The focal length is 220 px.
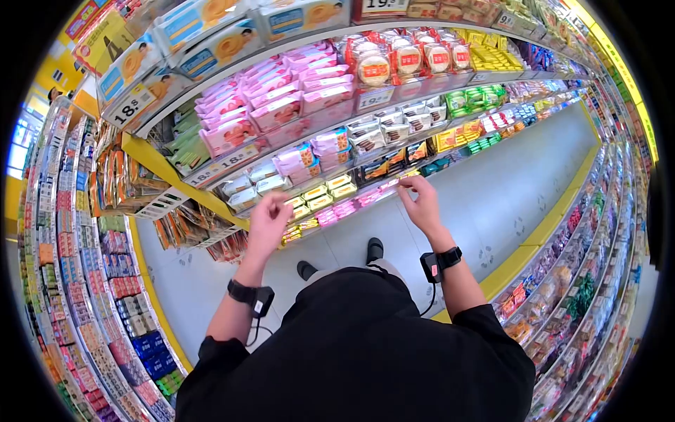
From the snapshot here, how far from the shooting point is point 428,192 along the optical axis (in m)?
0.44

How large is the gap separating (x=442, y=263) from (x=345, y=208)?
2.515 feet

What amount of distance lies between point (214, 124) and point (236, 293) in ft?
1.13

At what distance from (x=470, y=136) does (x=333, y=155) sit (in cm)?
89.5

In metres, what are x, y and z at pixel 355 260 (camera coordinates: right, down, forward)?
(0.149, 0.328, 1.581)

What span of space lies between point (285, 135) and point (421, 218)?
0.34m

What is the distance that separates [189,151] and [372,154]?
0.54m

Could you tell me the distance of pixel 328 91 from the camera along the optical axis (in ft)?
1.20

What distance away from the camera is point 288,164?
587 mm

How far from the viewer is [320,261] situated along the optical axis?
155.7 cm

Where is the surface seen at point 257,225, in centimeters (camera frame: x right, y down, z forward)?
(-15.0, 1.8, 40.1)

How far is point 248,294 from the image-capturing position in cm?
38.3

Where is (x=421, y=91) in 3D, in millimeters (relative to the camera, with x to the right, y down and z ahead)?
(240, -347, 491)

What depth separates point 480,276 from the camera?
1.62 metres

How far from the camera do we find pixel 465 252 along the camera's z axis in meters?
1.72

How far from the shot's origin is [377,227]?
1.63m

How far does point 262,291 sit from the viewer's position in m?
0.37

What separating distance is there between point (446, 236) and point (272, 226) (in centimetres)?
36.5
